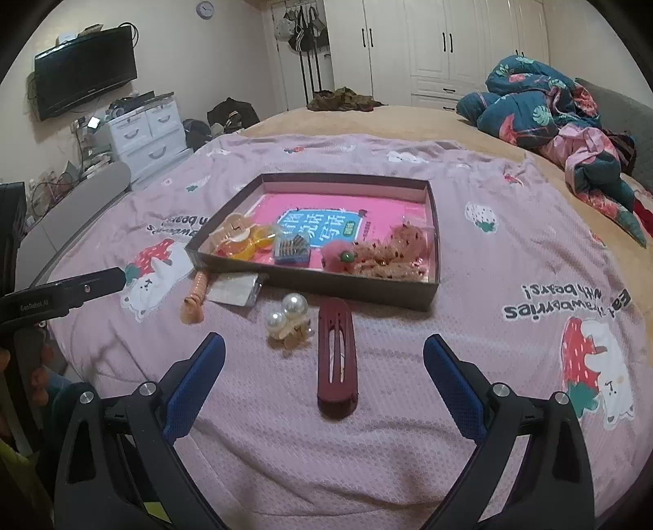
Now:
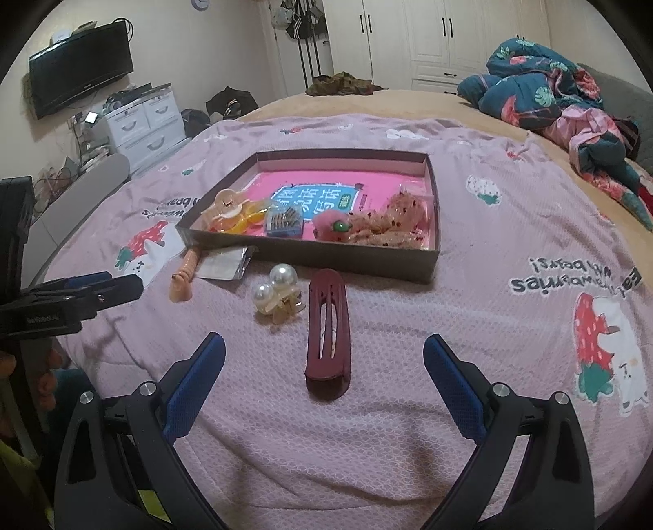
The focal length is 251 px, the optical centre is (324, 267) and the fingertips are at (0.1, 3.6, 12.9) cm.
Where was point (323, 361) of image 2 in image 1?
[333, 384]
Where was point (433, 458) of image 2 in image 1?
[431, 468]
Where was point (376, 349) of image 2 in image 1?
[380, 373]
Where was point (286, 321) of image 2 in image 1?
[297, 346]
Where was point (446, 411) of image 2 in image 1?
[443, 425]
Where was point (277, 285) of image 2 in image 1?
[289, 313]
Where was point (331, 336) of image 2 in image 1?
[339, 361]
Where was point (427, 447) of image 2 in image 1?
[426, 459]
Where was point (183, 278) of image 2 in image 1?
[195, 301]
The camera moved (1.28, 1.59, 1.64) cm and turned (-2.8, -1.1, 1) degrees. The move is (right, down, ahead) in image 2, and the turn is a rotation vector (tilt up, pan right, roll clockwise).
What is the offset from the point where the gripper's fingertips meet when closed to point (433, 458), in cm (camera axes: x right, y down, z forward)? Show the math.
Match in image 1: (431, 468)
Lens distortion: too large to triangulate
Depth: about 10.9 cm
Right of the camera: about 6.7 cm
Down from the camera: about 11.6 cm
From the fingertips = (right, down, depth) - fingertips = (6.7, 11.6, 10.9) - (0.1, 3.6, 12.9) = (6.6, 8.0, -2.0) cm
Would the fingertips close on that exact spot? no
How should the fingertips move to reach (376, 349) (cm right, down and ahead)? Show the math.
Match in image 1: (380, 373)
Lens distortion: too large to triangulate
Depth: about 17.7 cm
Right of the camera: about 3.9 cm
Down from the camera: about 6.1 cm
From the fingertips = (right, down, depth) - fingertips = (3.9, 6.1, 17.7) - (0.1, 3.6, 12.9) = (3.8, 2.5, 4.8) cm
Would the fingertips close on that exact spot? no
